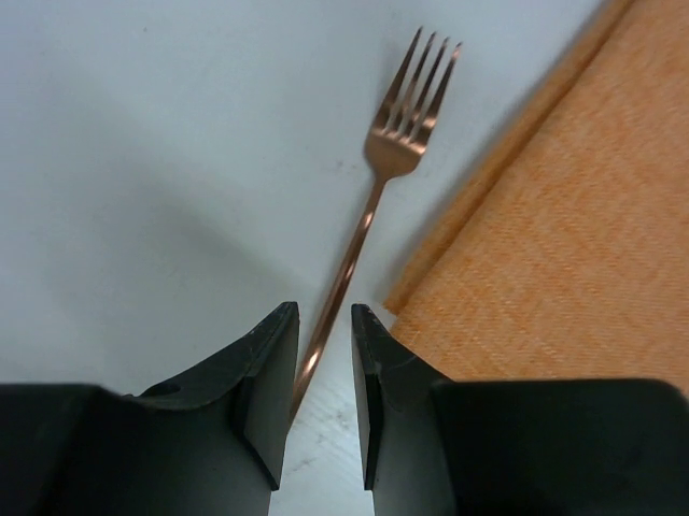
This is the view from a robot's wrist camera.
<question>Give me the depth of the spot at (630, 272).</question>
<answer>The z-distance from the camera to the spot at (630, 272) is 18.4 centimeters.</answer>
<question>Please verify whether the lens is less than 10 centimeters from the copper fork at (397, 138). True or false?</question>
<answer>False</answer>
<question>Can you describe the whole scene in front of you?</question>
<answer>Your two dark gripper fingers reach in from the bottom of the view over a pale surface. A shiny copper-coloured fork lies there with its tines pointing away from you. To the right is an orange, woven-looking cloth with a folded edge.</answer>
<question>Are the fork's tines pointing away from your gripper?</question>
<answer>Yes, they point away.</answer>
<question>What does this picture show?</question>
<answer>A copper-coloured fork lies on a white surface between the tips of your dark gripper fingers and beyond, next to a folded orange cloth.</answer>
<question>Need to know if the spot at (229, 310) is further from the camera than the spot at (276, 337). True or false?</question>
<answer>True</answer>
